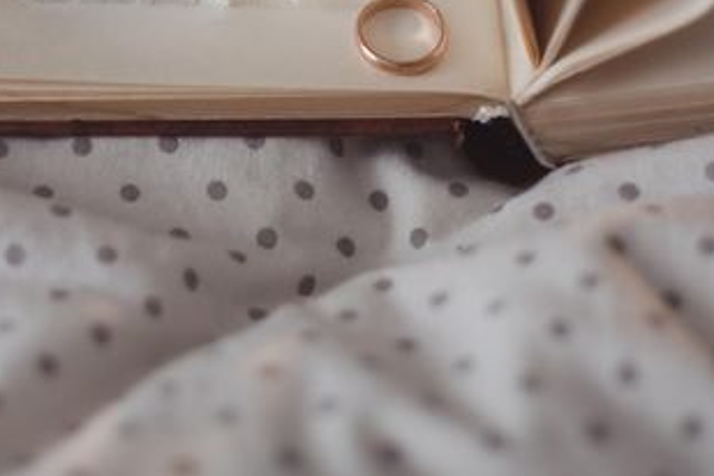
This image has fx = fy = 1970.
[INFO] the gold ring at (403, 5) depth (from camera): 46 cm
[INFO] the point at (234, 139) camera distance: 46 cm
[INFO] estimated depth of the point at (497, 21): 46 cm
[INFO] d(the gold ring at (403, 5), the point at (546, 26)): 3 cm
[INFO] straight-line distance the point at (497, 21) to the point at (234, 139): 7 cm
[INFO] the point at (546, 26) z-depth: 44 cm
